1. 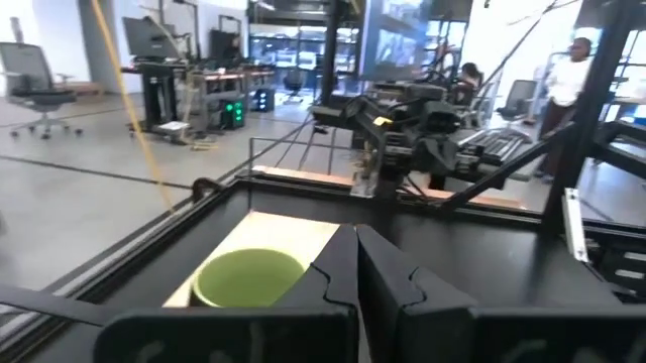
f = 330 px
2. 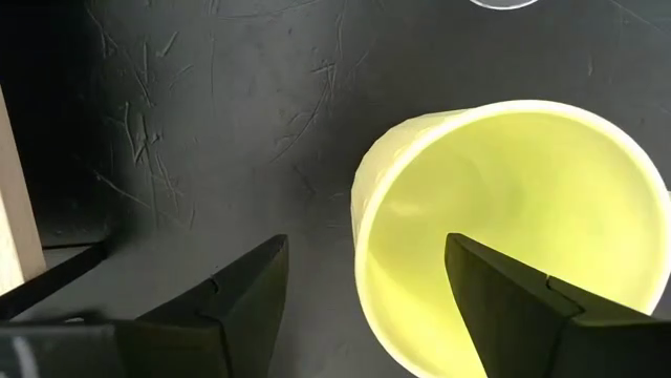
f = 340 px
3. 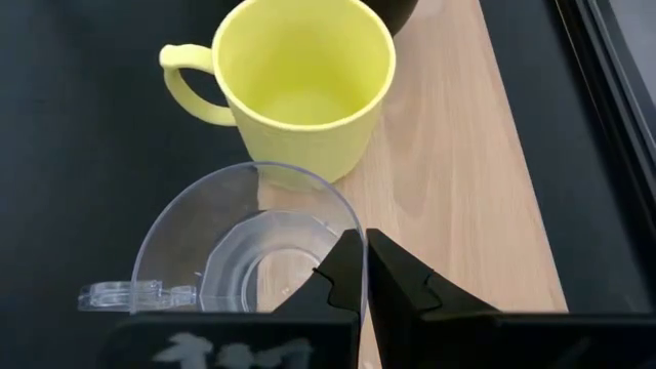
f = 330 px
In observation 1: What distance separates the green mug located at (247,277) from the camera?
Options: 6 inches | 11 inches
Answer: 11 inches
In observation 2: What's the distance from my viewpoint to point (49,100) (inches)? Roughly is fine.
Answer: 7 inches
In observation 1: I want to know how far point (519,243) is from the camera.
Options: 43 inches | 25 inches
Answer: 25 inches
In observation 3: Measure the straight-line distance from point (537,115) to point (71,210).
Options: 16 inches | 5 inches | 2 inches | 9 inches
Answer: 16 inches
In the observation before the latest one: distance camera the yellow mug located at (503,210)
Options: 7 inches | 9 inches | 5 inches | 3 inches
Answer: 7 inches
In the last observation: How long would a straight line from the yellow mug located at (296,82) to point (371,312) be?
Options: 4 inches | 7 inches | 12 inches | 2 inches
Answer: 7 inches
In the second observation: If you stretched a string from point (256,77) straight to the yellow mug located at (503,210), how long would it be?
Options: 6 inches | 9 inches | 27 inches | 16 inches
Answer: 6 inches
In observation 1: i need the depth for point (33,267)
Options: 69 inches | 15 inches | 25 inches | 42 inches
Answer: 69 inches
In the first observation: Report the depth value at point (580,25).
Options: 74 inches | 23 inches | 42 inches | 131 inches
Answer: 131 inches
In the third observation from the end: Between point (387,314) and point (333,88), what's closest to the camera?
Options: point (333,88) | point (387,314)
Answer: point (387,314)
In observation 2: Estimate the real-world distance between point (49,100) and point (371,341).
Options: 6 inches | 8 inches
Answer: 8 inches
